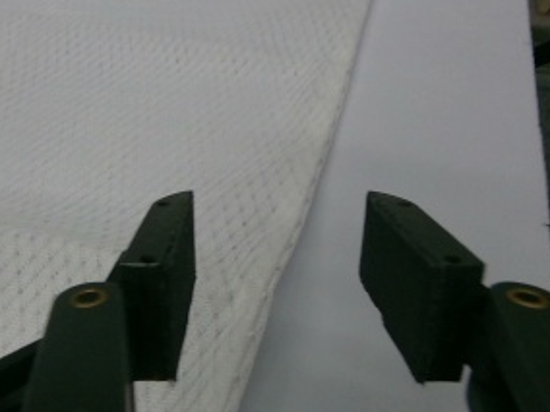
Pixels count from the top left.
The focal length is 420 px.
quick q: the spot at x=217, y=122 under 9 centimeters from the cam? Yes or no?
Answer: no
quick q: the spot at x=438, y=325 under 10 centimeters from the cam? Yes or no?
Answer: yes
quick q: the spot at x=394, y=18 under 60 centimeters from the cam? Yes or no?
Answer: yes
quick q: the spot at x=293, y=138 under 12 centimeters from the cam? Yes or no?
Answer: no
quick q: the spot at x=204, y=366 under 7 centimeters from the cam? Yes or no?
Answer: no
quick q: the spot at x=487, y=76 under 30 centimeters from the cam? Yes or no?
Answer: yes
